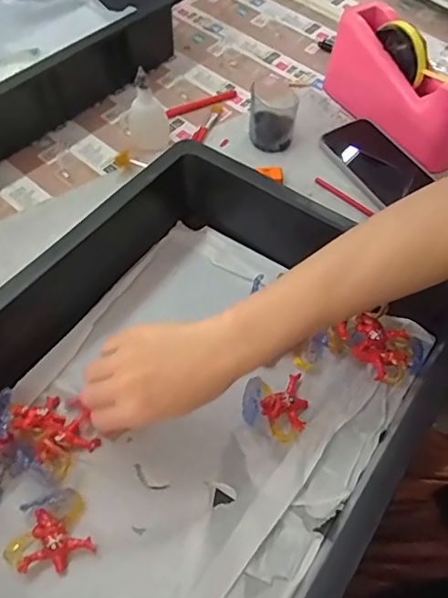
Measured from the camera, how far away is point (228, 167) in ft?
1.559

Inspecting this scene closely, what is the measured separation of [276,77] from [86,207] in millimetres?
323

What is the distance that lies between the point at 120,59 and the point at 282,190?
32.7 cm

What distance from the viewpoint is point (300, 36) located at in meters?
0.746

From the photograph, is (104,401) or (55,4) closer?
(104,401)

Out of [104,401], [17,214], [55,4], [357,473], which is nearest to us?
[104,401]

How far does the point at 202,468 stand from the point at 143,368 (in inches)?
4.19

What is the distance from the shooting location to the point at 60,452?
402 mm

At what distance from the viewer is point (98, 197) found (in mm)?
577

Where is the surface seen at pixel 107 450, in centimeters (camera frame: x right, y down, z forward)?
(-9.0, 11.7, 41.5)

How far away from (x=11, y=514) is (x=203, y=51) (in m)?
0.616

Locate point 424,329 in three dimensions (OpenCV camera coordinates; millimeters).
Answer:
(175, 26, 450)

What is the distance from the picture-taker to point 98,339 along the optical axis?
46.9cm

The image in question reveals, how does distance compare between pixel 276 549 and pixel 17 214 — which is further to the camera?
pixel 17 214

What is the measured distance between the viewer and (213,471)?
406mm

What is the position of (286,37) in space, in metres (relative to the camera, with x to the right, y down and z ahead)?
(0.093, -0.383, 0.742)

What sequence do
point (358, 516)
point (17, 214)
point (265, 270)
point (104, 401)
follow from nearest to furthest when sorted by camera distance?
point (358, 516) < point (104, 401) < point (265, 270) < point (17, 214)

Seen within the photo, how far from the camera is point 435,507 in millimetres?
476

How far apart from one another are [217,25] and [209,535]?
69.0 centimetres

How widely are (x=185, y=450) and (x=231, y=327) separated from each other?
12.5 centimetres

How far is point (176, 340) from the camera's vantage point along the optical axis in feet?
1.156

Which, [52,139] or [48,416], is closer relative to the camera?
[48,416]

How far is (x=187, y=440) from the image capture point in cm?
41.8
